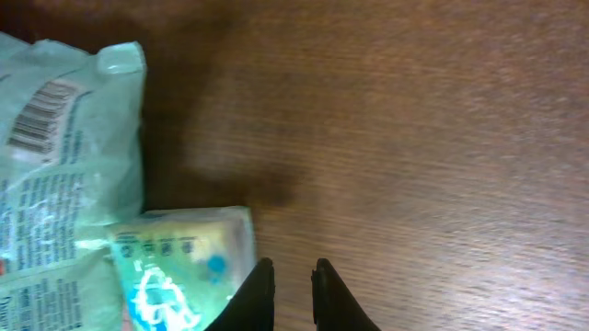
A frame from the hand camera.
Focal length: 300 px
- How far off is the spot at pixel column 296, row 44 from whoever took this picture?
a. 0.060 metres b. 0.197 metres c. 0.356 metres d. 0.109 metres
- d. 0.109 metres
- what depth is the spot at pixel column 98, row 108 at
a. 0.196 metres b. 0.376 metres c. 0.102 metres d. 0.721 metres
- c. 0.102 metres
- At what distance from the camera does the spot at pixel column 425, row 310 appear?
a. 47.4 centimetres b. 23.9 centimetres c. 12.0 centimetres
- c. 12.0 centimetres
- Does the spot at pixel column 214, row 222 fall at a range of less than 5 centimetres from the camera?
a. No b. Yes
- a. No
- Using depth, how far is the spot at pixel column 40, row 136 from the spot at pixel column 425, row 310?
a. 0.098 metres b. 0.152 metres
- b. 0.152 metres
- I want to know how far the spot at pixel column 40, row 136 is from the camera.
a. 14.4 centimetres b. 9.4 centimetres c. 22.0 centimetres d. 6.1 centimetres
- b. 9.4 centimetres
